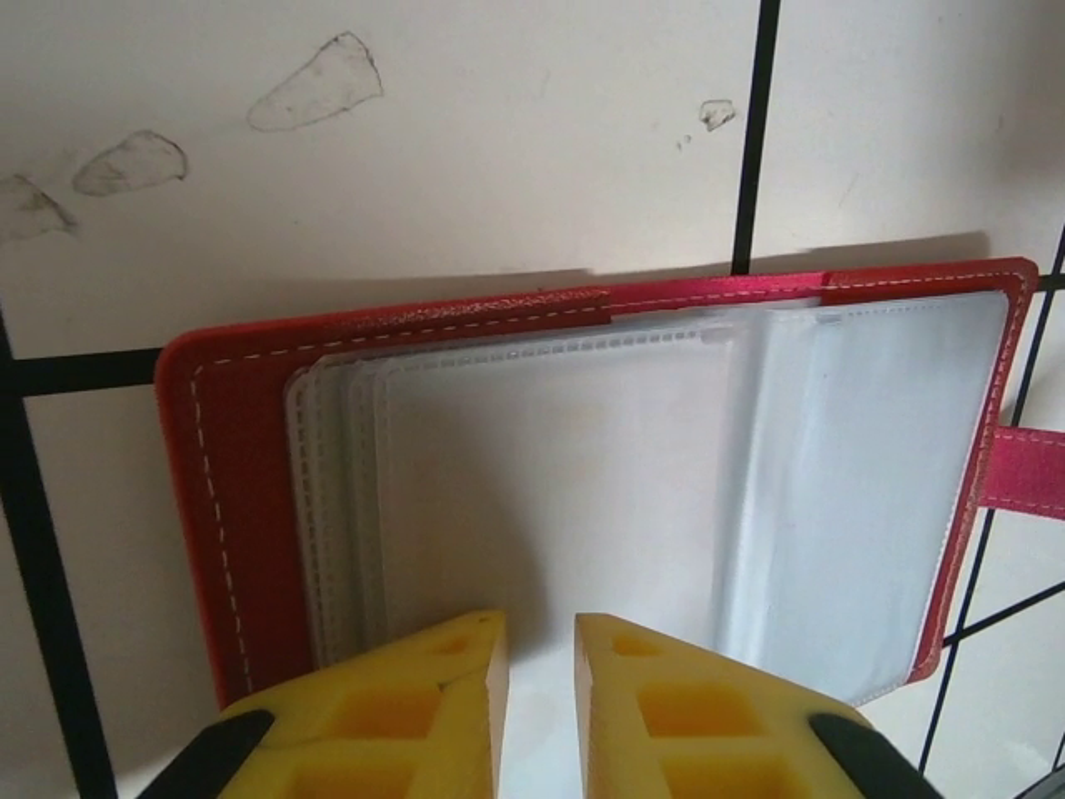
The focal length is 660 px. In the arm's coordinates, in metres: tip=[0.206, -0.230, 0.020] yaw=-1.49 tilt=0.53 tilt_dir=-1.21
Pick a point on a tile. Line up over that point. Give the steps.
Tile: pixel (97, 440)
Where the gripper would land: (522, 623)
Offset right in the picture ~ -0.048 m
Offset up in the picture ~ 0.036 m
Picture right, in the arm's axes = (cos(yaw), sin(yaw)) = (cos(-1.49), sin(-1.49)) = (0.081, -0.997)
Picture up, in the arm's axes = (-sin(yaw), cos(yaw)) = (0.997, 0.081)
Move = offset right * picture right + offset up * picture up = -0.048 * (0.081, -0.997) + 0.036 * (0.997, 0.081) = (0.032, 0.051) m
New position = tip + move = (0.206, -0.230) + (0.032, 0.051) = (0.238, -0.179) m
Distance to move = sqrt(0.032**2 + 0.051**2) = 0.060 m
Lined up to begin with (within 0.02 m)? 0.060 >= 0.02, so no
